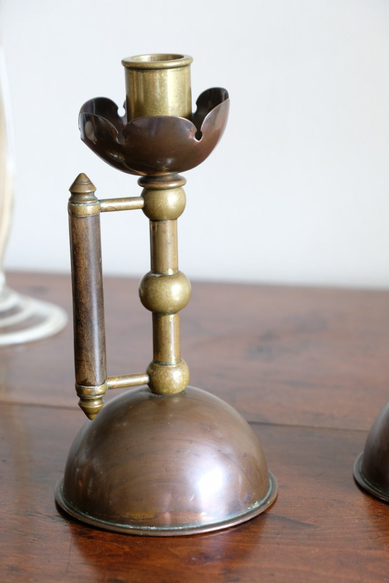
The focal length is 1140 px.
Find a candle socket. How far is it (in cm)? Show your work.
Location: (158, 85)
Edges: (125, 83), (190, 88)
Size in pixels = √((190 - 125)² + (88 - 83)²) = 65 px
Physical size ≈ 2.7 cm
Depth = focal length · physical size / size in pixels = 1140 · 2.7 / 65 = 47.4 cm
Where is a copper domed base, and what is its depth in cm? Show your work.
Location: (166, 467)
Edges: (66, 469), (265, 463)
Size in pixels = √((265 - 66)² + (469 - 463)²) = 199 px
Physical size ≈ 8.4 cm
Depth = focal length · physical size / size in pixels = 1140 · 8.4 / 199 = 48.1 cm
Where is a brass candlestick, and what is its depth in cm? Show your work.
Location: (167, 418)
Edges: (139, 58), (160, 533)
Size in pixels = √((160 - 139)² + (533 - 58)²) = 475 px
Physical size ≈ 20.2 cm
Depth = focal length · physical size / size in pixels = 1140 · 20.2 / 475 = 48.5 cm
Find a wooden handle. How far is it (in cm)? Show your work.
Location: (87, 296)
Edges: (82, 174), (93, 417)
Size in pixels = √((93 - 82)² + (417 - 174)²) = 243 px
Physical size ≈ 10.4 cm
Depth = focal length · physical size / size in pixels = 1140 · 10.4 / 243 = 48.8 cm
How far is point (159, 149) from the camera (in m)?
0.467
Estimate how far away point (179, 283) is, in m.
0.498
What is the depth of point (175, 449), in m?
0.476
